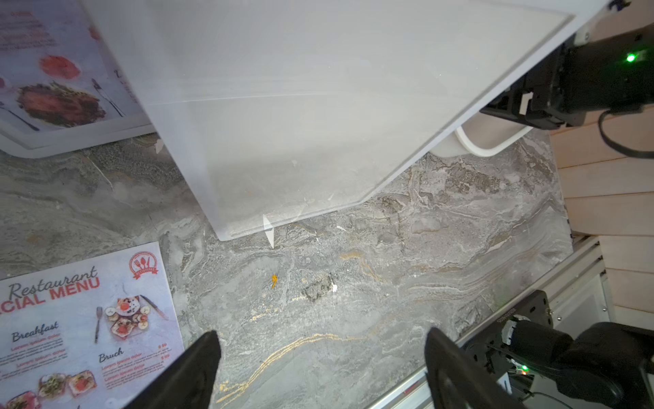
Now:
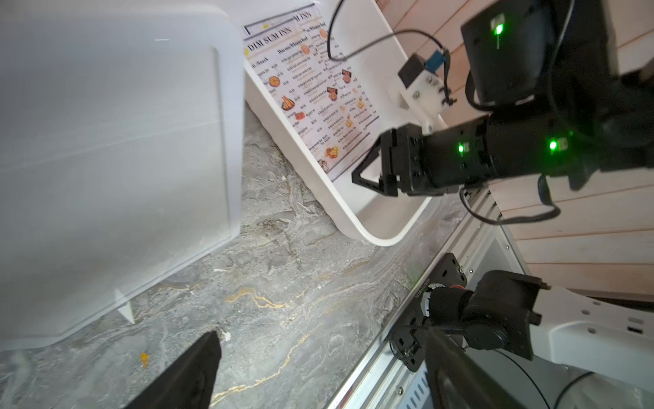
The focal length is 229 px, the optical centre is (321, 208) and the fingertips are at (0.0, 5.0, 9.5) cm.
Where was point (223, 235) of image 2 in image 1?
[350, 198]
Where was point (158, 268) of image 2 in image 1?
[295, 209]
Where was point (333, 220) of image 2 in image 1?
[441, 217]
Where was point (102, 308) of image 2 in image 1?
[254, 227]
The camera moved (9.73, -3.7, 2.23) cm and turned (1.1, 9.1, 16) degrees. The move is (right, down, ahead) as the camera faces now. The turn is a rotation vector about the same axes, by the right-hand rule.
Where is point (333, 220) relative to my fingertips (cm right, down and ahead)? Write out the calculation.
In image 1: (441, 217)
Lens distortion: small
Corrected for the turn = (441, 217) rotated by (-1.1, -9.1, -16) degrees = (397, 194)
Disparity in x = 397 - 333 = 64 px
Pixels from centre = 397 - 321 = 76 px
Depth = (focal length * move right - pixels from centre * move ahead) / disparity = (229 * 9.73 - 76 * 2.23) / 64 = (2228.17 - 169.48) / 64 = 2058.69 / 64 = 32.2 cm
Right of the camera ≈ 1.8 cm
Down from the camera ≈ 1.5 cm
Offset = (right, down, depth) - fingertips = (1.8, 1.5, 32.2) - (0.0, 5.0, 9.5) = (1.8, -3.5, 22.7) cm
Between the fingers? no
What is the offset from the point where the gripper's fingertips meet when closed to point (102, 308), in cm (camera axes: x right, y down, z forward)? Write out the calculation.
In image 1: (254, 227)
Lens distortion: small
Corrected for the turn = (254, 227) rotated by (-1.1, -9.1, -16) degrees = (222, 257)
Disparity in x = 222 - 102 = 120 px
Pixels from centre = 222 - 321 = -99 px
Depth = (focal length * move right - pixels from centre * move ahead) / disparity = (229 * 9.73 - (-99) * 2.23) / 120 = (2228.17 - (-220.77)) / 120 = 2448.94 / 120 = 20.4 cm
Right of the camera ≈ -19.5 cm
Down from the camera ≈ 8.3 cm
Offset = (right, down, depth) - fingertips = (-19.5, 8.3, 20.4) - (0.0, 5.0, 9.5) = (-19.5, 3.3, 10.9) cm
Between the fingers? no
